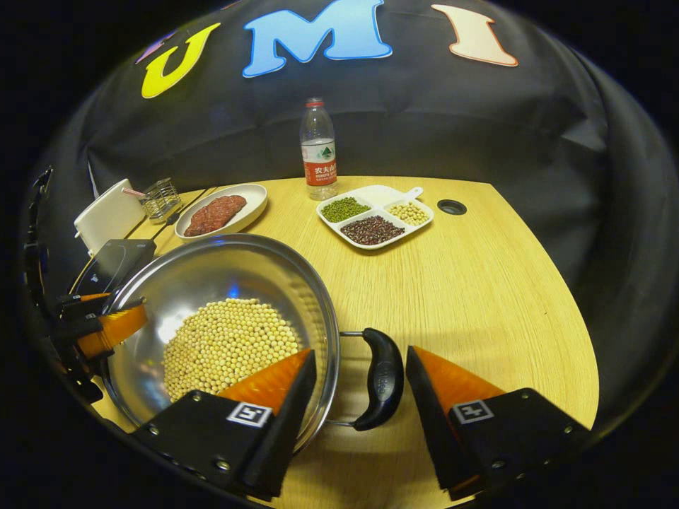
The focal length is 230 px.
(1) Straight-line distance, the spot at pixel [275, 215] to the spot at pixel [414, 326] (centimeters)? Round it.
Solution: 33
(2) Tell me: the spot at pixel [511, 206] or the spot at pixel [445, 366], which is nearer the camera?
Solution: spot at pixel [445, 366]
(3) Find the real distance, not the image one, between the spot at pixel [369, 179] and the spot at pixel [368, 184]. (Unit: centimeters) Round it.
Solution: 3
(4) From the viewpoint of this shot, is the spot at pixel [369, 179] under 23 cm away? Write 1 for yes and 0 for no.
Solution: 0
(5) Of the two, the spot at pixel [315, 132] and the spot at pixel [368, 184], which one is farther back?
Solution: spot at pixel [368, 184]
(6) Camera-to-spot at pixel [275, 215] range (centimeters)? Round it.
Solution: 41
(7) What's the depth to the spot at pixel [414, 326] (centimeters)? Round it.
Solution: 20
